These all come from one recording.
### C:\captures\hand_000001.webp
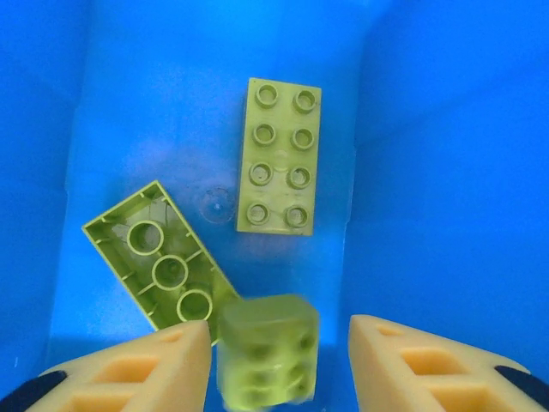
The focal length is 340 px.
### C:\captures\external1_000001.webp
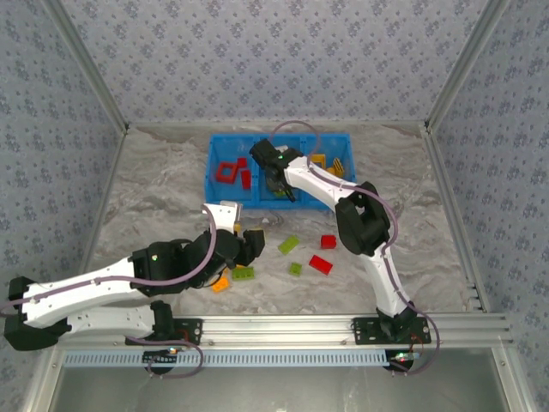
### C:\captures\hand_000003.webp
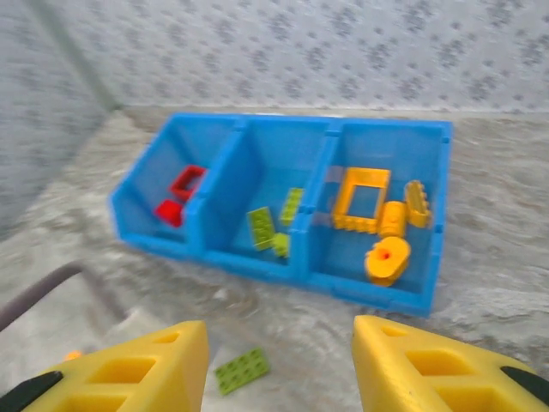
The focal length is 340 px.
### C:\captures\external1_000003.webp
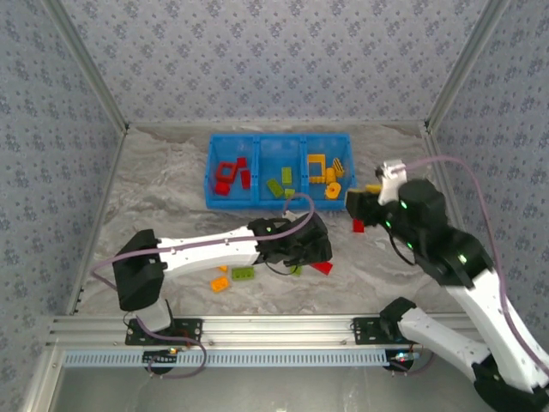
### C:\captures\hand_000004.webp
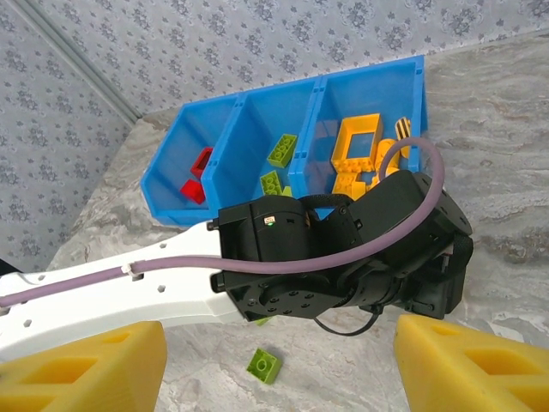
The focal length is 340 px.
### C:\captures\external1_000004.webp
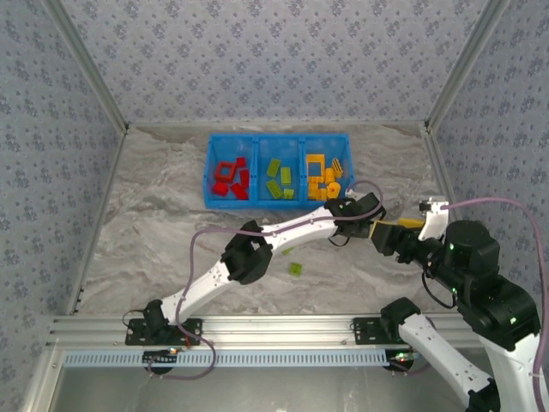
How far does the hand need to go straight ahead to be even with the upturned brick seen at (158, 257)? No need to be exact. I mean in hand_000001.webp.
Around 4cm to go.
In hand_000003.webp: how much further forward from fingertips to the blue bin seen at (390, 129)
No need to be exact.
Estimated 39cm.
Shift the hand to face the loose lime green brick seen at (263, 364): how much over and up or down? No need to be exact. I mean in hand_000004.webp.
Move the gripper 2cm left and 29cm down.
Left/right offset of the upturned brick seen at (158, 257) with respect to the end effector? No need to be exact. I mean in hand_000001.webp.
My estimate is 5cm left.
